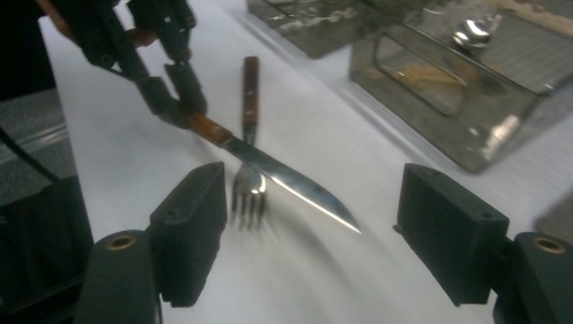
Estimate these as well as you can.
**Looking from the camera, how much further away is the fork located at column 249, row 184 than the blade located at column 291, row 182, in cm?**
3.3 cm

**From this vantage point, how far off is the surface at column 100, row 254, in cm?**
6.0 cm

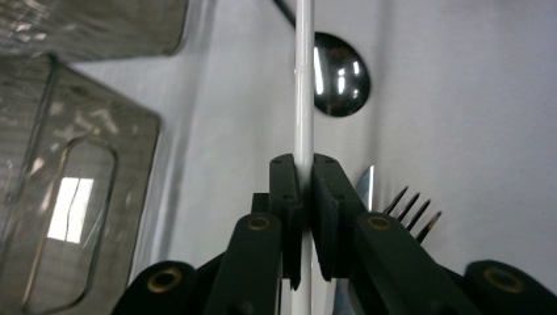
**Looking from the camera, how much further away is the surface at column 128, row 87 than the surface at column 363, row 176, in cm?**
6.4 cm

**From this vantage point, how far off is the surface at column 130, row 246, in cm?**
17.7 cm

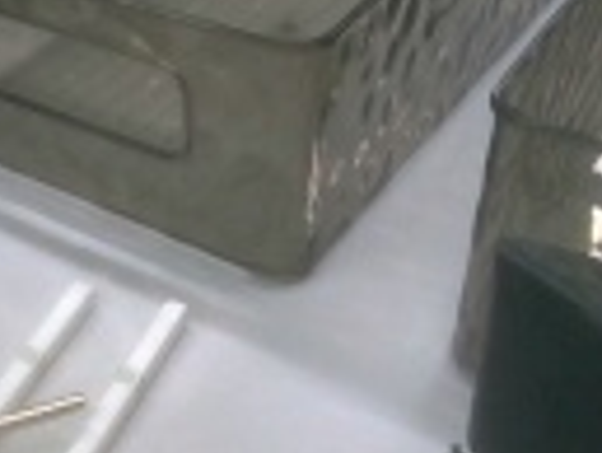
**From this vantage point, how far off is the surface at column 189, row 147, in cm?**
27.9 cm

